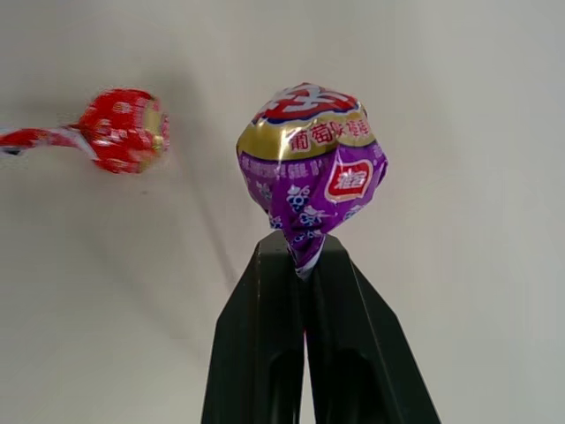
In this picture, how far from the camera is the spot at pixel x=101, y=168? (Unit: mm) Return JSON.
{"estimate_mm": 125}
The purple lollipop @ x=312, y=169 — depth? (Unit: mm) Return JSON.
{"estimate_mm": 67}
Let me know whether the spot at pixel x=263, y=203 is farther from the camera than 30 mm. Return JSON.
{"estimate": true}
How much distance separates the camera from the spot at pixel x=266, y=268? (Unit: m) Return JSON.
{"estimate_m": 0.075}
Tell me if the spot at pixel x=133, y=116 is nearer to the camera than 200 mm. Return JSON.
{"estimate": true}
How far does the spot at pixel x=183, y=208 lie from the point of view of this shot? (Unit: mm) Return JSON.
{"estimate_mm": 130}
